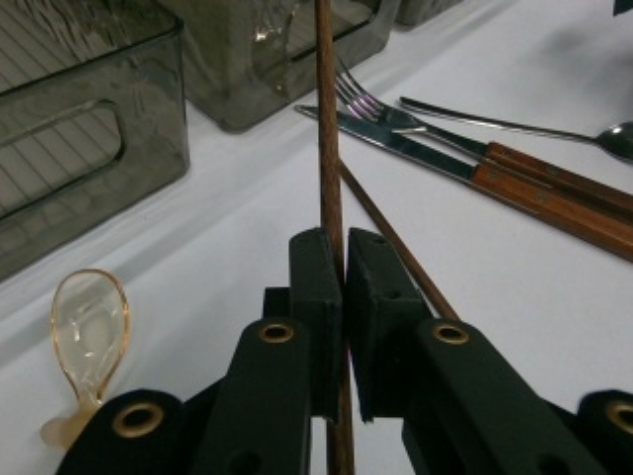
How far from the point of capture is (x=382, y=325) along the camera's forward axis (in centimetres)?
7.6

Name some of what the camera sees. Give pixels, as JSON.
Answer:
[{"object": "small clear amber plastic spoon", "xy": [86, 327]}]

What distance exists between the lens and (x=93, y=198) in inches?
6.94

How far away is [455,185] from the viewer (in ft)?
0.80

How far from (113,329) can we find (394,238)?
0.13 meters

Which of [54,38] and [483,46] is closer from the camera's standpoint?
[54,38]

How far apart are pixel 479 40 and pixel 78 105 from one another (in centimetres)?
30.9

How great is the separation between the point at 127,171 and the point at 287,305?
0.426ft

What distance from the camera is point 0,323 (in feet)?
0.53

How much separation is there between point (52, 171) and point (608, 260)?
0.939ft

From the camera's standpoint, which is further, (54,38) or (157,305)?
(54,38)

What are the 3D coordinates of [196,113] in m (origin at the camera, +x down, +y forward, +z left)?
(-0.070, 0.242, 0.068)

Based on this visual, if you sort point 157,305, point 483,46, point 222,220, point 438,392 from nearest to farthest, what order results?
point 438,392
point 157,305
point 222,220
point 483,46

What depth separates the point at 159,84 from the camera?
0.530 ft

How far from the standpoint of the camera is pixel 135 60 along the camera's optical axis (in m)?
0.15

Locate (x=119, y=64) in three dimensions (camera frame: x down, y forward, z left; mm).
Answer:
(-59, 143, 67)

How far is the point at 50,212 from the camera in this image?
0.16 meters

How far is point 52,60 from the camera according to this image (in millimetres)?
242
